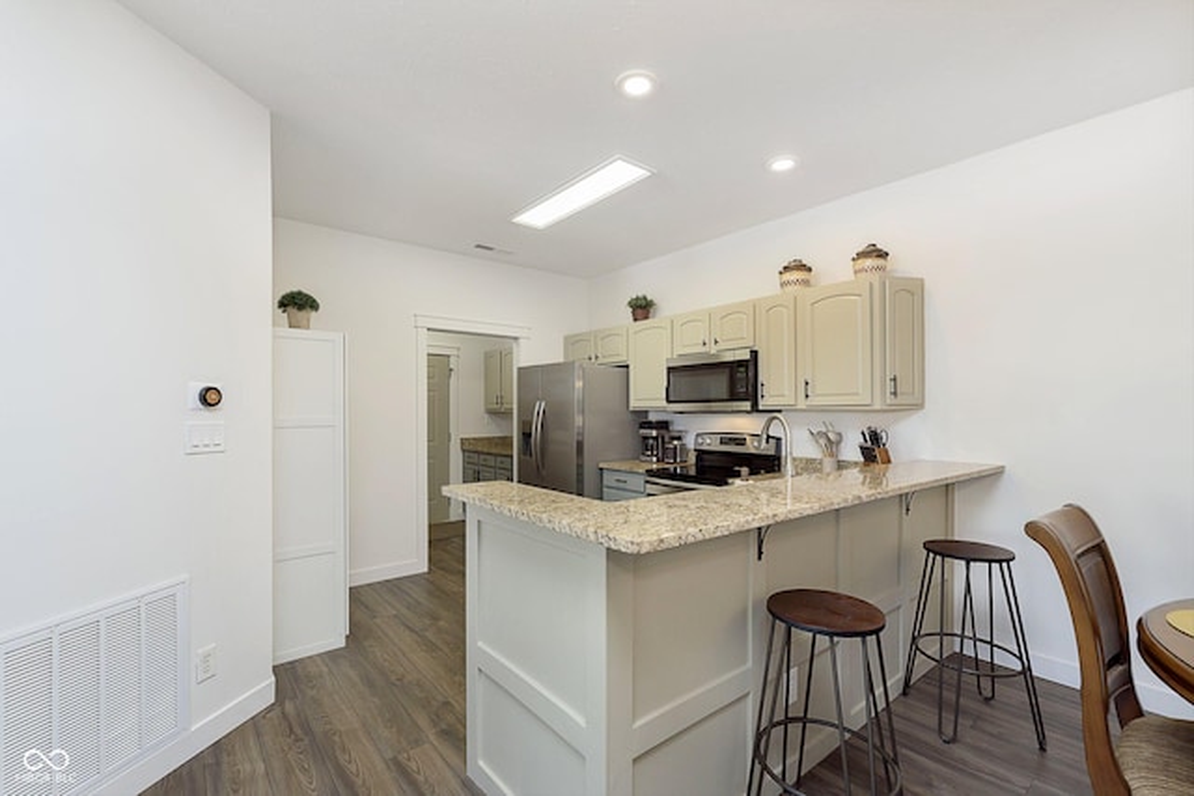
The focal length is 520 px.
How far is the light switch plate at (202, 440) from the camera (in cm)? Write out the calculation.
Opposite edges: (185, 438), (225, 438)
Physical size ≈ 16.1 cm
Apparent size = 225 − 185 = 40 px
Distance from the camera = focal length × physical size / apparent size = 520 × 16.1 / 40 = 209.3 cm
